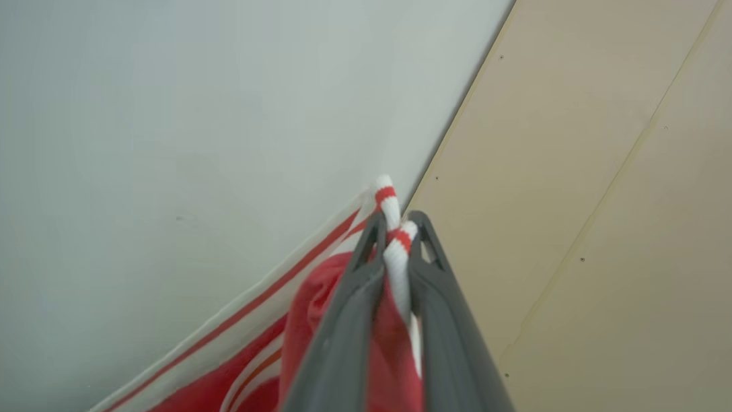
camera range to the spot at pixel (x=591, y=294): 446 mm.
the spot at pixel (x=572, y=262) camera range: 459 mm.
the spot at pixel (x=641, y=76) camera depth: 416 mm.
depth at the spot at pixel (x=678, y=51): 395 mm.
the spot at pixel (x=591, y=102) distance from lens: 447 mm.
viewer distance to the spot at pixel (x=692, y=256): 387 mm.
